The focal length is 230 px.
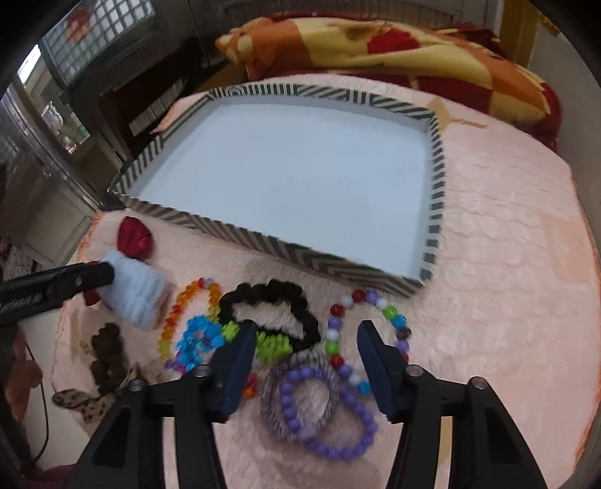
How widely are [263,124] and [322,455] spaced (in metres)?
0.337

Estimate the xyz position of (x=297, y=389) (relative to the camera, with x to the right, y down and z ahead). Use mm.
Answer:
(-3, 81, 138)

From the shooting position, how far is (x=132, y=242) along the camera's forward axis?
186 mm

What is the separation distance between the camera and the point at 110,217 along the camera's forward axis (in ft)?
0.737

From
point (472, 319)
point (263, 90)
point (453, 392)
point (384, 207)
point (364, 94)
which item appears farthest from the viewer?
point (263, 90)

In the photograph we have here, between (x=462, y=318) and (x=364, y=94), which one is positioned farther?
(x=364, y=94)

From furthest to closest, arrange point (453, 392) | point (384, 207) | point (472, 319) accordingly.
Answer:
point (384, 207) > point (472, 319) > point (453, 392)

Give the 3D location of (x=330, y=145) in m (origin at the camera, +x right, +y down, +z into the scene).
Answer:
(0.029, -0.129, 0.221)

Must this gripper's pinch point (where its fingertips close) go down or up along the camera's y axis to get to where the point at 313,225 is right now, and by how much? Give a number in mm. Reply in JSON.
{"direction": "up", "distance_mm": 70}

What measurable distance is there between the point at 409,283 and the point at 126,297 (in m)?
0.198

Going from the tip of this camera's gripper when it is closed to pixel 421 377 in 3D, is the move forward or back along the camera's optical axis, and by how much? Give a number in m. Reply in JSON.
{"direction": "back", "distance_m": 0.061}

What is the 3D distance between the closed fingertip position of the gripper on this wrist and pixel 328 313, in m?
0.033

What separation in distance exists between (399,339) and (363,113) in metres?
0.260

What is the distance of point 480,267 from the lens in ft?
0.515

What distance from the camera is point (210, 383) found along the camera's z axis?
0.229 ft

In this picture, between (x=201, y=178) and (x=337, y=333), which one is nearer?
(x=337, y=333)

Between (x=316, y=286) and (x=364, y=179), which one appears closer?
(x=316, y=286)

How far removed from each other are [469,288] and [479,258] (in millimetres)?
33

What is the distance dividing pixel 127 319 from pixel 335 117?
305mm

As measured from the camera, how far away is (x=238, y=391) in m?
0.079

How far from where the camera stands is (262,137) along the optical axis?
0.238 meters

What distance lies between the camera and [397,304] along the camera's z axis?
0.154m

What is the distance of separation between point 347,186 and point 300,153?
0.066 meters

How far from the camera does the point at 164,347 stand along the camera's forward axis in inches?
6.10

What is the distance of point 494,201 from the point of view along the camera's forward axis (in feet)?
0.596

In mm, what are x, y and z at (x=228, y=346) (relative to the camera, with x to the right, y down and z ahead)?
(-31, 33, 90)

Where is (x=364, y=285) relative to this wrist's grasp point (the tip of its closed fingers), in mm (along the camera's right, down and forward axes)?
(42, -23, 27)
